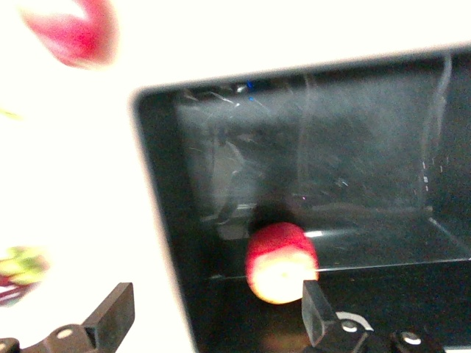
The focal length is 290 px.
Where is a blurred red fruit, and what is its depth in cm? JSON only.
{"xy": [73, 29], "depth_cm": 20.9}
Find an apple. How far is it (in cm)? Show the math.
Pixel: (281, 260)
Edge pixels: (267, 226), (292, 300)
Span in pixels = √((292 - 267)² + (300 - 226)²) = 78 px
Physical span ≈ 7.6 cm
Distance from the camera = focal length · physical span / span in pixels = 290 · 7.6 / 78 = 28.3 cm
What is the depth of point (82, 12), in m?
0.207
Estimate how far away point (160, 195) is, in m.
0.207
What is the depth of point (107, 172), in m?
0.303
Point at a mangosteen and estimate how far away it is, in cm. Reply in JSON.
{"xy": [18, 267], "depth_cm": 31.6}
